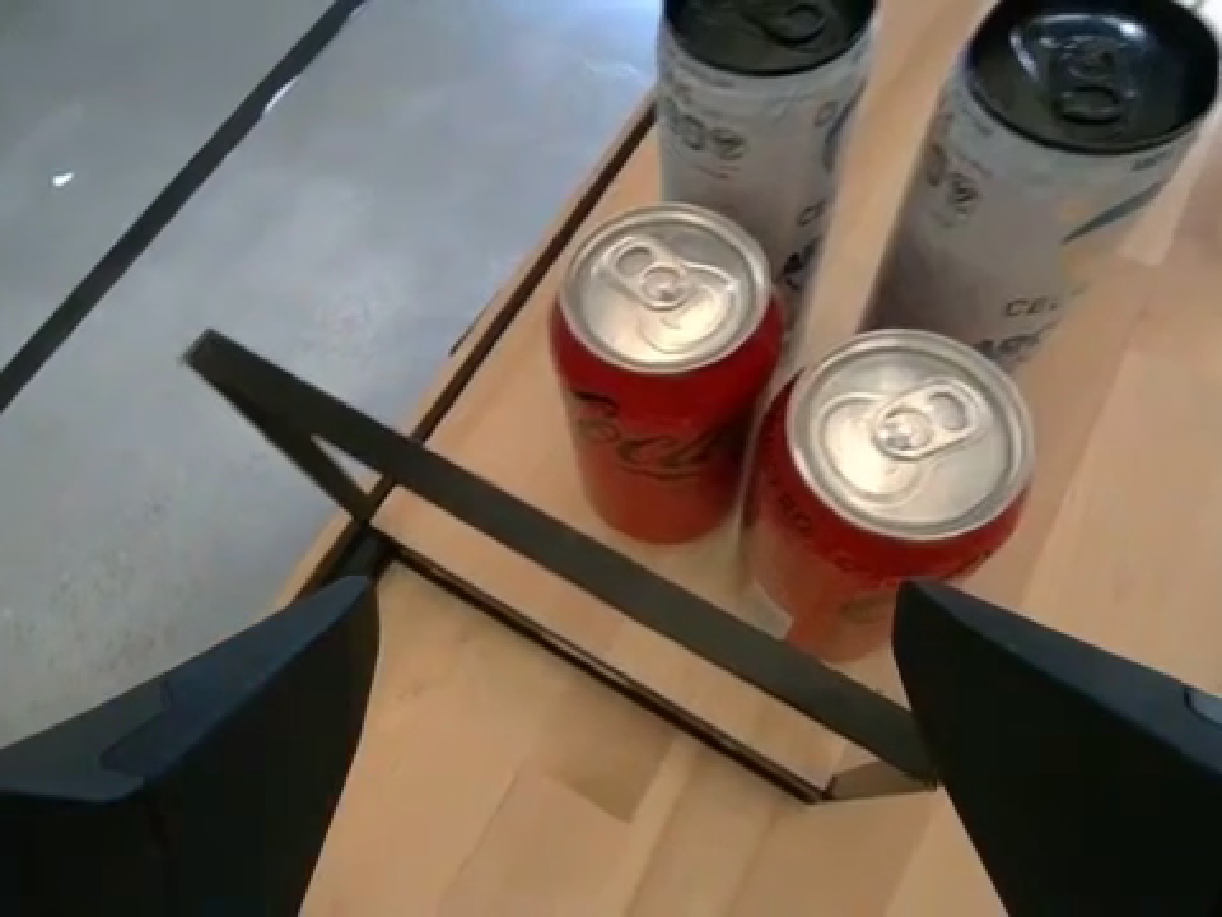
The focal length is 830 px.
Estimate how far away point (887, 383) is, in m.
0.198
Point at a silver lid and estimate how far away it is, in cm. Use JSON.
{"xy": [665, 289], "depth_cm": 21.8}
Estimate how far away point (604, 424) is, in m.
0.231
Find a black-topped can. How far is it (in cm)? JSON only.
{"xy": [762, 59], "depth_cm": 20.4}
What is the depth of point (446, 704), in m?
0.346
